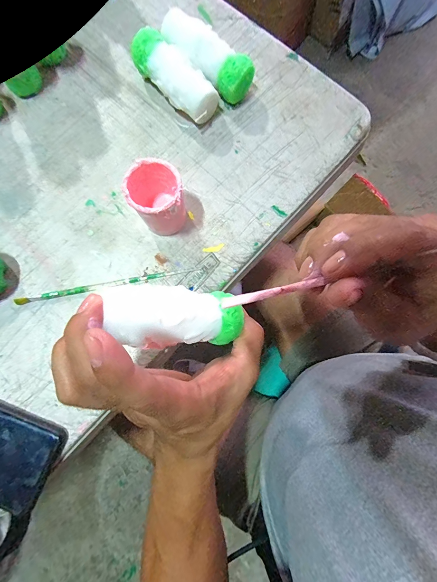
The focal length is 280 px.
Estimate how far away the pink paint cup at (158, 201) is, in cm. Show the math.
Edges: (156, 158), (156, 234)
Actual size ≈ 7.4 cm
Apparent size = 234 - 158 = 76 px
Depth = focal length · actual size / apparent size = 280 · 7.4 / 76 = 27.3 cm
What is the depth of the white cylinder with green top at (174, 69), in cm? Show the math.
Edges: (133, 36), (214, 114)
Actual size ≈ 12.5 cm
Apparent size = √((214 - 133)² + (114 - 36)²) = 112 px
Depth = focal length · actual size / apparent size = 280 · 12.5 / 112 = 31.2 cm
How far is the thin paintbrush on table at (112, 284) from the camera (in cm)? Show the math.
Edges: (13, 302), (202, 270)
Actual size ≈ 19.8 cm
Apparent size = √((202 - 13)² + (302 - 270)²) = 192 px
Depth = focal length · actual size / apparent size = 280 · 19.8 / 192 = 28.9 cm
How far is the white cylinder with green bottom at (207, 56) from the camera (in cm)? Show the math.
Edges: (169, 9), (248, 92)
Actual size ≈ 12.8 cm
Apparent size = √((248 - 169)² + (92 - 9)²) = 115 px
Depth = focal length · actual size / apparent size = 280 · 12.8 / 115 = 31.2 cm
